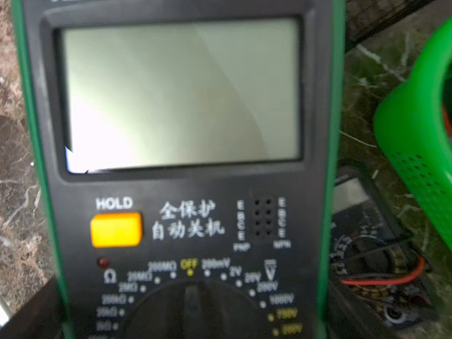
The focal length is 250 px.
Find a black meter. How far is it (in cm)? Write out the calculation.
Pixel: (180, 49)
Endpoints: (34, 150), (336, 150)
Size in pixels = 336 − 34 = 302 px
Physical size ≈ 7.9 cm
Depth = focal length × physical size / size in pixels = 250 × 7.9 / 302 = 6.5 cm
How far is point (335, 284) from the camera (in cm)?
7.0
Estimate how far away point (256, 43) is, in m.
0.063
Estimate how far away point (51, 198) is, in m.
0.066
